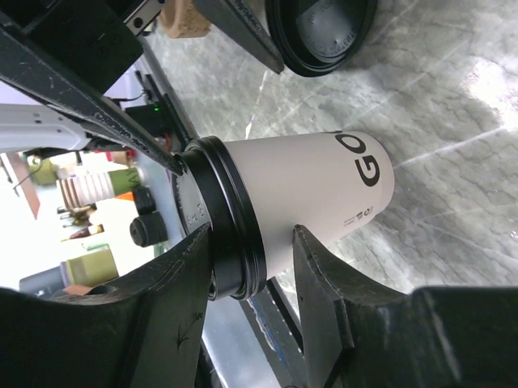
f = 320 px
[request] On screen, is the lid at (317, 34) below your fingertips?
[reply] no
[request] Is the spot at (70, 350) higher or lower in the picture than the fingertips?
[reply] lower
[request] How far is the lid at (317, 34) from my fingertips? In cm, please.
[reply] 15
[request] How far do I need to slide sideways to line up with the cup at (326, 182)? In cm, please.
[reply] 4 right
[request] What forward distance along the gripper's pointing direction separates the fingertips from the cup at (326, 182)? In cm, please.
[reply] 3
